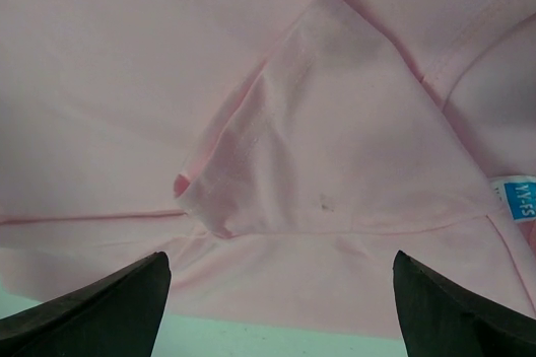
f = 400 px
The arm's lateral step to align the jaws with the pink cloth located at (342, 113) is 0.03 meters right.
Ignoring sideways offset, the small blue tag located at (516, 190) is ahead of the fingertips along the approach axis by 0.05 meters.
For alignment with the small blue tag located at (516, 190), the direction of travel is right.
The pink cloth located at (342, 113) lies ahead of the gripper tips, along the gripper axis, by 0.09 meters.
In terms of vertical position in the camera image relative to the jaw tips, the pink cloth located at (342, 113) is further up.
